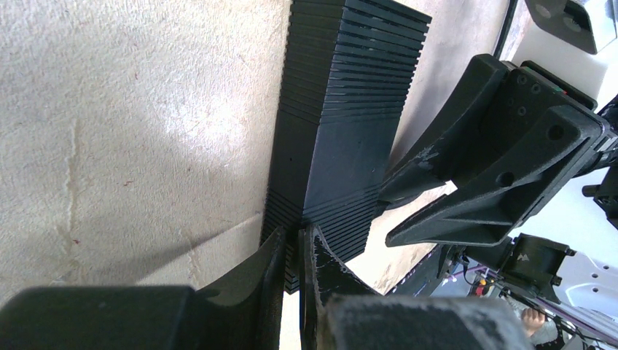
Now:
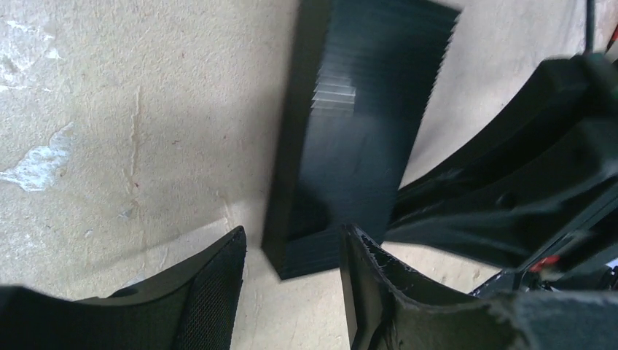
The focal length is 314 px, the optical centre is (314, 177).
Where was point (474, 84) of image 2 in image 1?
[431, 88]
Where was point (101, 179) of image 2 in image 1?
[24, 243]
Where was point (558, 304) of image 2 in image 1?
on the gripper
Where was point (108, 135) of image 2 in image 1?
[32, 188]
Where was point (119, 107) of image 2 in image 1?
[46, 149]
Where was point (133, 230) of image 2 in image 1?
hidden
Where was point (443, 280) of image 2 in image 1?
[388, 268]
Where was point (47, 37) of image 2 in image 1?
out of view
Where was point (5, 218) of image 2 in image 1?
out of view
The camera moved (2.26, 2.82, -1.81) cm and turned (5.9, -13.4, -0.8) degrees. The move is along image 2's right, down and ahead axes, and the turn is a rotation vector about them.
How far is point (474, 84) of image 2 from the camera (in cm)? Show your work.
In image 1: (431, 88)
Lens distortion: small
With the camera's turn undone = (431, 88) rotated by (-5.9, 13.4, 0.8) degrees = (521, 116)
Disparity in x = 521 - 474 = 47 px
Pixels from centre = 521 - 314 = 207 px
Depth = (focal length * move right - pixels from centre * move ahead) / disparity = (314 * 2.26 - 207 * (-1.81)) / 47 = (709.64 - (-374.67)) / 47 = 1084.31 / 47 = 23.1 cm
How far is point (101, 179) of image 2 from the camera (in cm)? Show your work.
In image 1: (24, 243)
Lens distortion: small
With the camera's turn undone = (24, 243) rotated by (-5.9, 13.4, 0.8) degrees = (132, 261)
Disparity in y = 261 - 179 = 82 px
Pixels from centre = 261 - 177 = 84 px
Depth = (focal length * move down - pixels from centre * move ahead) / disparity = (314 * 2.82 - 84 * (-1.81)) / 82 = (885.48 - (-152.04)) / 82 = 1037.52 / 82 = 12.7 cm
